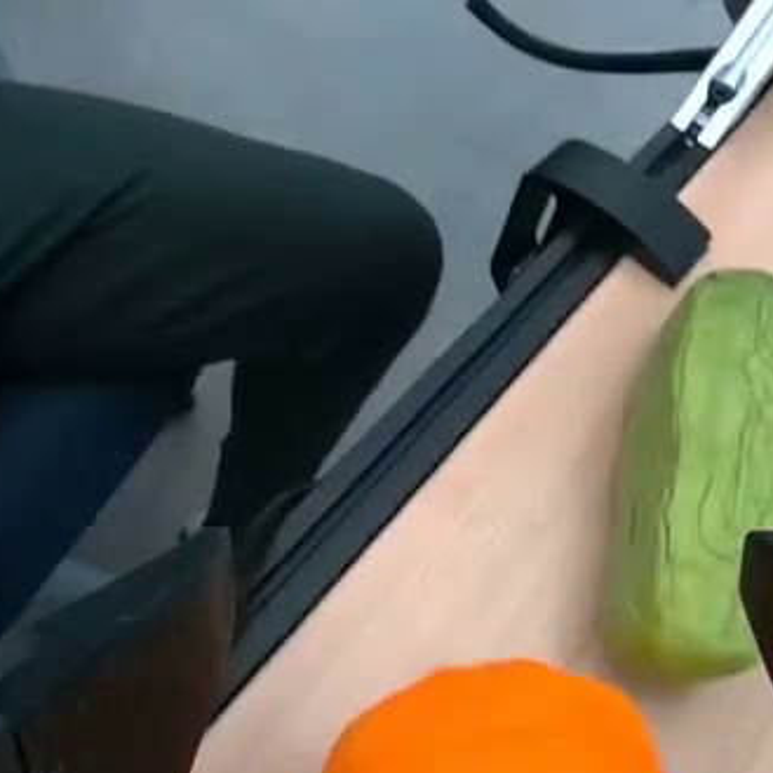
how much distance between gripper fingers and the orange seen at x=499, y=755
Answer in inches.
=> 1.2
